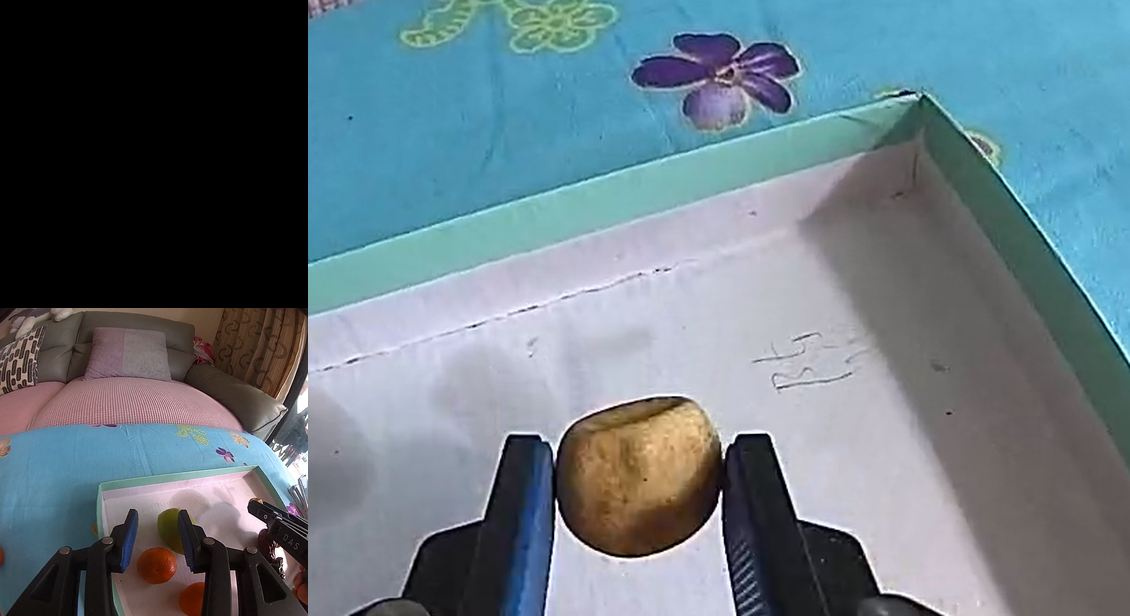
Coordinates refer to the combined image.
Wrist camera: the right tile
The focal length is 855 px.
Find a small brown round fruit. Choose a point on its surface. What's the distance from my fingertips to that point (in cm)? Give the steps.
Where the fingertips would meet: pixel (634, 477), depth ≈ 12.9 cm
Small brown round fruit: pixel (640, 475), depth ≈ 11.4 cm
Forward = object depth - fingertip depth = 11.4 - 12.9 = -1.5 cm
Right of the fingertips ≈ 0.1 cm
Down from the fingertips ≈ -0.4 cm
Straight-line distance = √(forward² + right² + down²) = √((-1.5)² + 0.1² + (-0.4)²) = 1.6 cm
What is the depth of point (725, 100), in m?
0.241
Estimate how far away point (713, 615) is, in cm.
14.7
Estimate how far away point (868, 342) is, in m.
0.181
